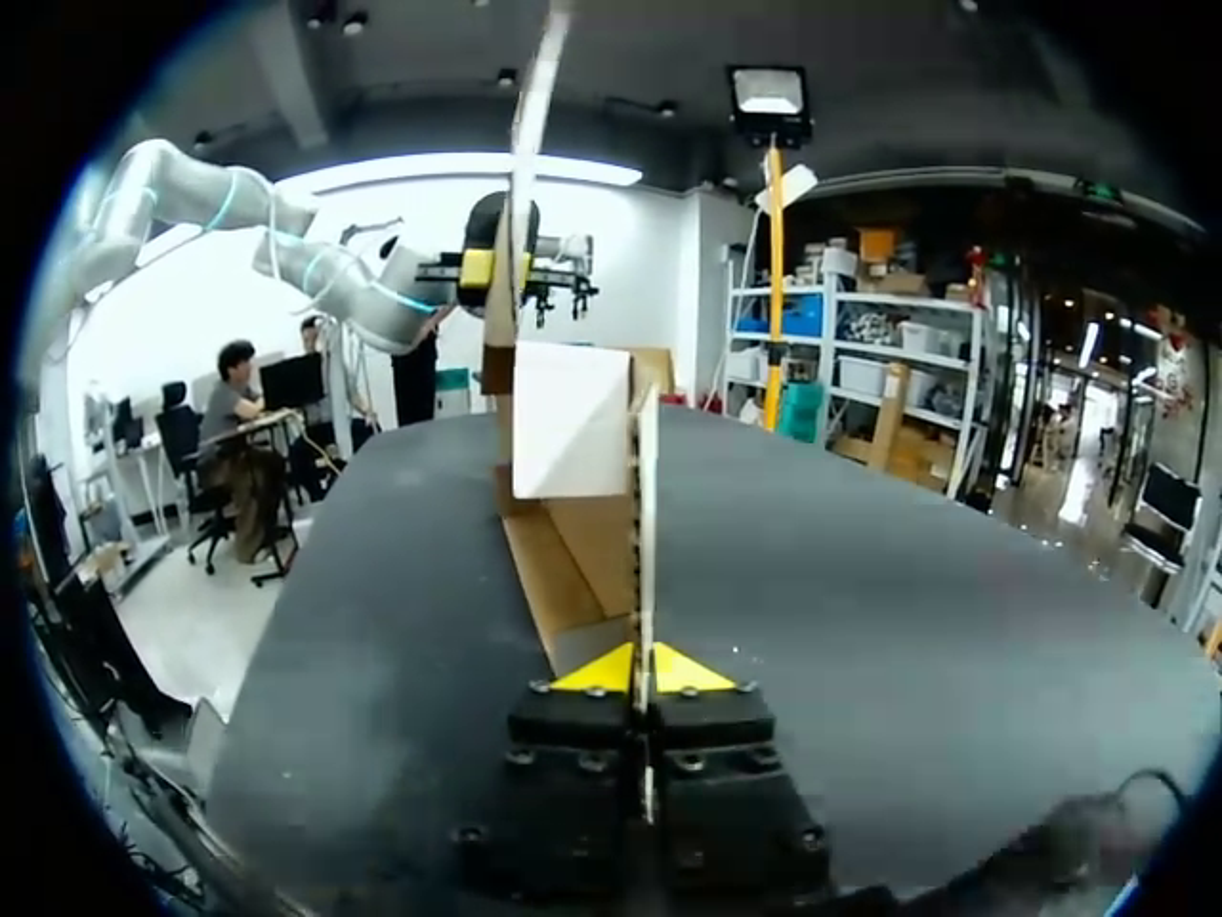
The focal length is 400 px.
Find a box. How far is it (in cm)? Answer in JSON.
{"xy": [569, 430], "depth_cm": 11.5}
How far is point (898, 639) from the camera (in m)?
0.187
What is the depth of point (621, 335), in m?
3.414
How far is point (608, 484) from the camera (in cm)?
12.2
